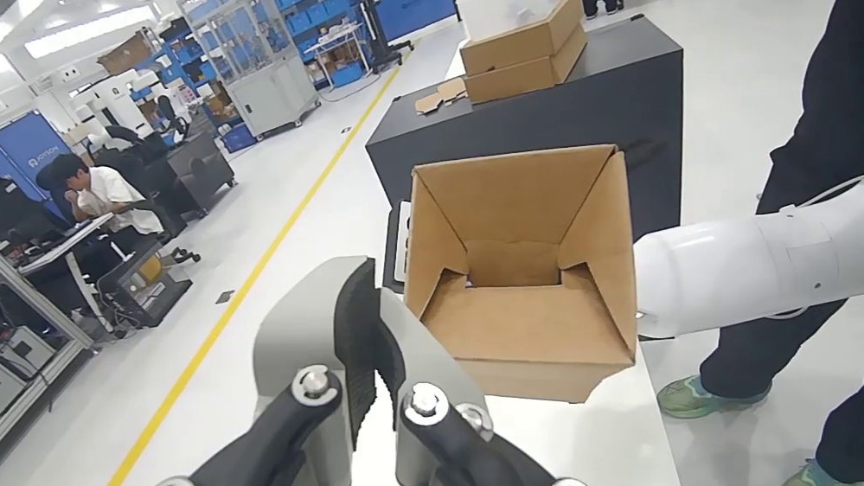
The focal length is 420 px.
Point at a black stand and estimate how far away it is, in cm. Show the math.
Location: (528, 118)
Edges: (381, 119), (682, 125)
Apparent size = sqrt((682 - 381)^2 + (125 - 119)^2) = 301 px
Actual size ≈ 74.0 cm
Depth = focal length * actual size / apparent size = 420 * 74.0 / 301 = 103.3 cm
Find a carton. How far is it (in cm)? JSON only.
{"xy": [521, 265], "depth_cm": 17.3}
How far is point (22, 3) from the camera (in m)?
5.534
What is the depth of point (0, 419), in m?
2.332
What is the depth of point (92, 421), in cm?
225.5
